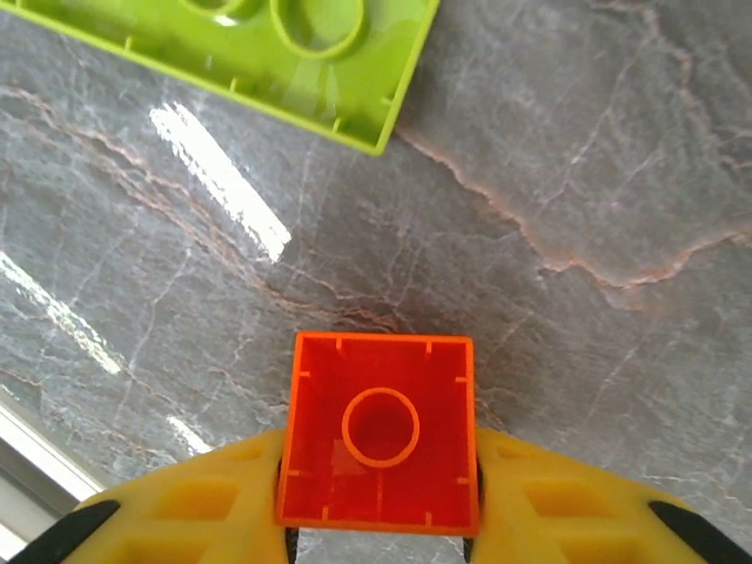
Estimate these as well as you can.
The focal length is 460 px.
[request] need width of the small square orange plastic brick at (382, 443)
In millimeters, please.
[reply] Best guess: 32 millimetres.
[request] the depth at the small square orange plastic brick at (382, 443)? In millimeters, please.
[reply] About 89 millimetres.
